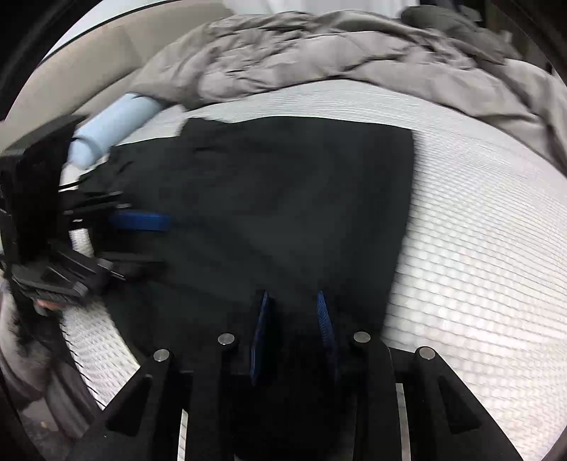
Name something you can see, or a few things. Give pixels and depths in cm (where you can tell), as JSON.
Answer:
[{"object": "pants", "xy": [284, 199], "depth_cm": 15.8}, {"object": "grey duvet", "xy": [319, 53]}, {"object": "white mattress", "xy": [478, 220], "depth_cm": 13.8}, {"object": "pale blue roll", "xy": [110, 124]}]

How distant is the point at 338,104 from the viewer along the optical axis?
1.047 ft

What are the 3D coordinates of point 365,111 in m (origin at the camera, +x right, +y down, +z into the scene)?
(0.116, -0.207, 0.285)

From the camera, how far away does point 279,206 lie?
0.156m

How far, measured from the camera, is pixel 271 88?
1.525 feet

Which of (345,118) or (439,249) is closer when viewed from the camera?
(439,249)

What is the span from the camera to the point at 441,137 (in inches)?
8.57

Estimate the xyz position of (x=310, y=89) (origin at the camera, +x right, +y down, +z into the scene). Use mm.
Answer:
(43, -344, 402)

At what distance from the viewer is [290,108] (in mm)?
342

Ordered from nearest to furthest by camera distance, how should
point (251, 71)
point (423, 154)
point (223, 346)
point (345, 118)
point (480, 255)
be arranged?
point (223, 346) → point (480, 255) → point (423, 154) → point (345, 118) → point (251, 71)

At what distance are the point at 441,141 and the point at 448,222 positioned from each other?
14.6 centimetres

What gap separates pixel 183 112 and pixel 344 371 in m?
0.731

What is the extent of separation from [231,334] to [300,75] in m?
0.598

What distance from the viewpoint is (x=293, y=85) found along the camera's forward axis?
1.493ft

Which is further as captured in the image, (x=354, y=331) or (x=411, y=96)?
(x=411, y=96)

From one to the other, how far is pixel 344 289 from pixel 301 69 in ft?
1.876

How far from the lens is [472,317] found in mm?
100

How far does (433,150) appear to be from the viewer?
0.201 m
